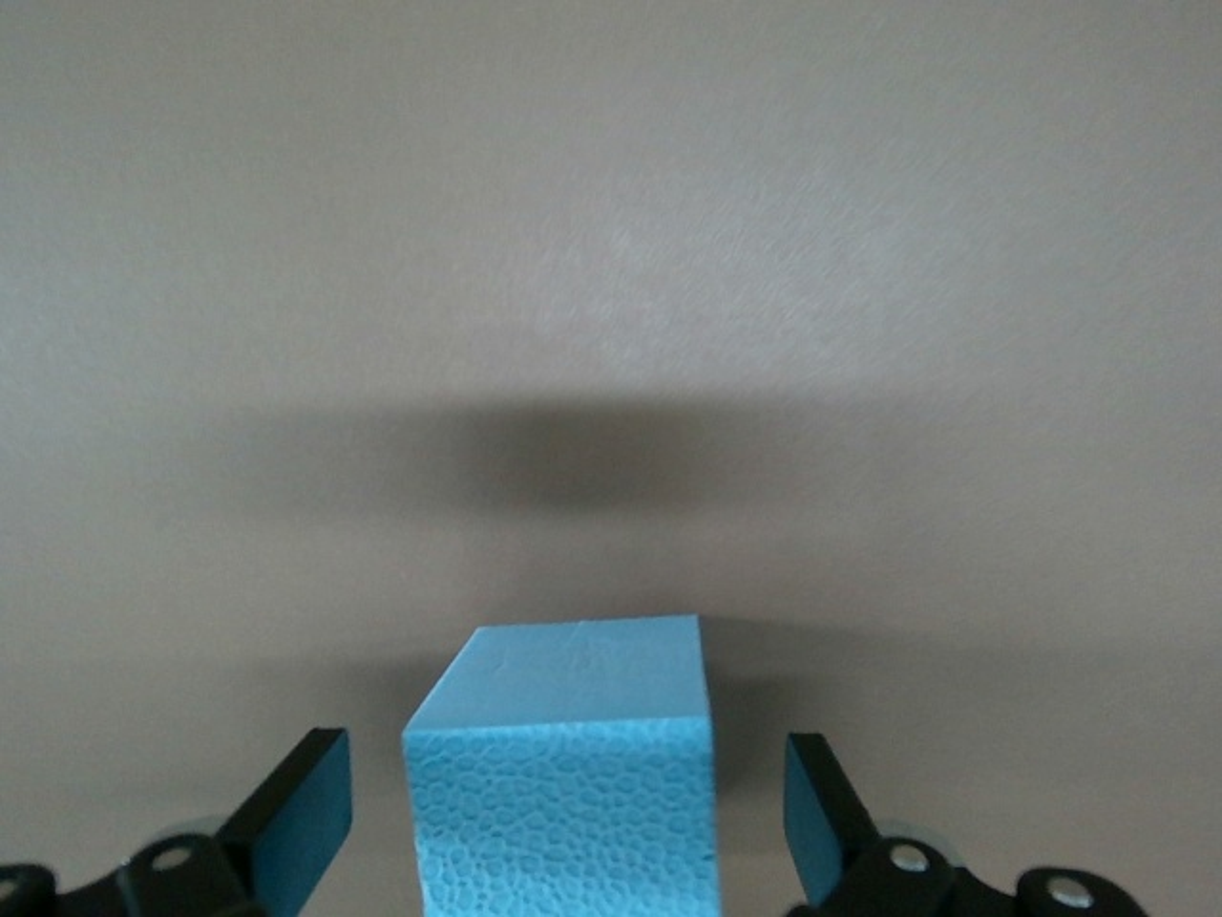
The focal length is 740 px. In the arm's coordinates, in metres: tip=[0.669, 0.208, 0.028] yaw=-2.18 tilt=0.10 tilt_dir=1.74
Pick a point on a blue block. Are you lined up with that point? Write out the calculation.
Blue block: pixel (562, 784)
Going straight down, the gripper lands at: (570, 746)
Offset right in the picture ≈ 0.002 m
Offset up in the picture ≈ 0.009 m (measured parallel to the ground, though from here the point appears below the landing spot)
Picture right, in the arm's axes = (cos(yaw), sin(yaw)) = (cos(-2.18), sin(-2.18)) = (-0.572, -0.820)
Picture up, in the arm's axes = (-sin(yaw), cos(yaw)) = (0.820, -0.572)
Move = offset right × picture right + offset up × picture up = 0.002 × (-0.572, -0.820) + 0.009 × (0.820, -0.572) = (0.006, -0.007) m
Target = tip + move = (0.669, 0.208) + (0.006, -0.007) = (0.675, 0.201) m
Length of the move = √(0.006² + (-0.007)²) = 0.009 m
Lined up (within 0.02 m)? 0.009 < 0.02, so yes
